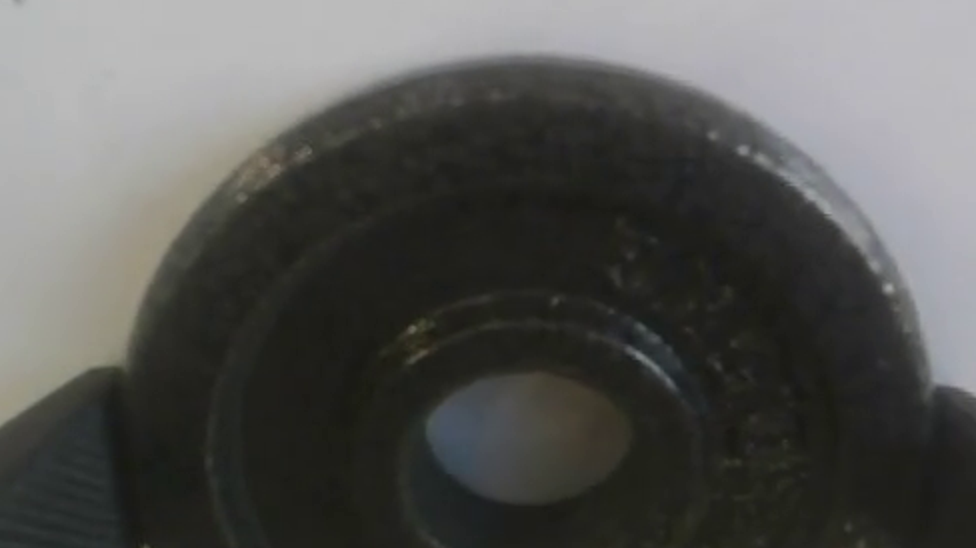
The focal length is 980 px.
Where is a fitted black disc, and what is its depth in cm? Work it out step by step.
Location: (597, 227)
Endpoints: (131, 411), (925, 411)
Span in the image = 925 - 131 = 794 px
Real span ≈ 8.1 cm
Distance from the camera = focal length · real span / span in the image = 980 · 8.1 / 794 = 10.0 cm
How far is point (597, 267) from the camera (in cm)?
9.7
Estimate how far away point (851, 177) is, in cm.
11.1
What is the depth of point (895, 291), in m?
0.099
